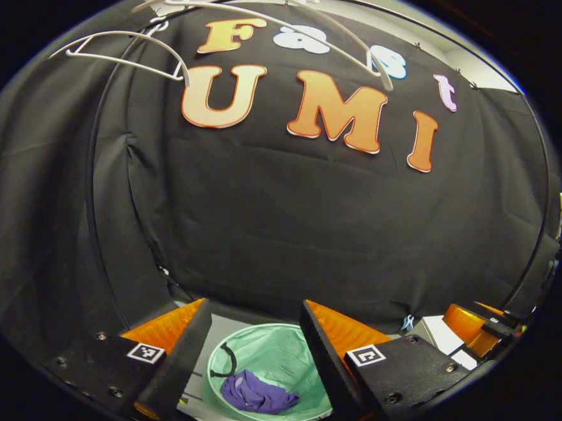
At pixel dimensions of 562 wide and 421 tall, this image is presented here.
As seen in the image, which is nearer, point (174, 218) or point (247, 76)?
point (247, 76)

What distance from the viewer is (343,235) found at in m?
0.742

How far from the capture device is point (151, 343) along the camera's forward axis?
0.218 ft

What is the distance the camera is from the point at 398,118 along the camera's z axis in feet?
2.013

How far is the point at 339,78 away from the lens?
0.574m

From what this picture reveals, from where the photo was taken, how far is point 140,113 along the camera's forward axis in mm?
573

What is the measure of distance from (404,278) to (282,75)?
3.500ft

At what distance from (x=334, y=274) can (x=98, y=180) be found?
100.6 cm

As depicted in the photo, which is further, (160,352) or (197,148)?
(197,148)

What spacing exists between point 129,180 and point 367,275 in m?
1.081

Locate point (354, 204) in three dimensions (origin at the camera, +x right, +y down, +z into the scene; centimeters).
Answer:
(26.9, -2.6, 70.7)

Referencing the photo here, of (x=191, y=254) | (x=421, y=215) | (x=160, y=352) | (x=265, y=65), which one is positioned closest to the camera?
(x=160, y=352)

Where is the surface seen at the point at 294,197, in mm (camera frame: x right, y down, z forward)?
(49, -51, 703)

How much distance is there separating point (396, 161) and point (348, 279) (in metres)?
0.575

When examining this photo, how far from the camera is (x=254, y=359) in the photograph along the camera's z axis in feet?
1.404

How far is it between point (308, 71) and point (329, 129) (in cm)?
26.7

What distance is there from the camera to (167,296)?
790mm

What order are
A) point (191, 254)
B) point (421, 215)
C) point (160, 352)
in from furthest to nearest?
point (191, 254)
point (421, 215)
point (160, 352)

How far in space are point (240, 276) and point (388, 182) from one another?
2.408 feet

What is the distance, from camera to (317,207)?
712 mm

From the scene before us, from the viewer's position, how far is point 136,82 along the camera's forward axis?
0.502m

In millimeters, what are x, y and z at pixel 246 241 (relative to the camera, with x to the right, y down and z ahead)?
(-129, 133, 757)

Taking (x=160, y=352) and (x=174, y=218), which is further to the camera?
(x=174, y=218)
